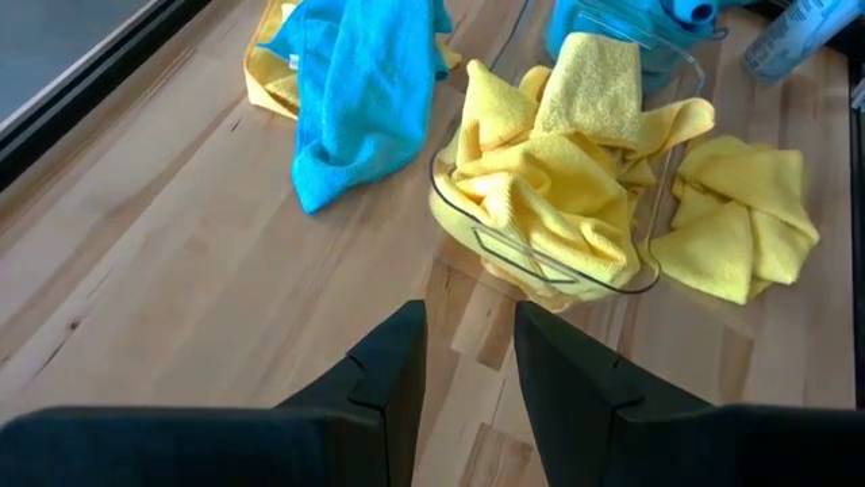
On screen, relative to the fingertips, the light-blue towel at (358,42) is higher.
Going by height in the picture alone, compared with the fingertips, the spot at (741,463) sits lower.
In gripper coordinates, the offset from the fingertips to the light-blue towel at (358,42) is 8.1 cm left, 9.5 cm up and 34.0 cm forward.
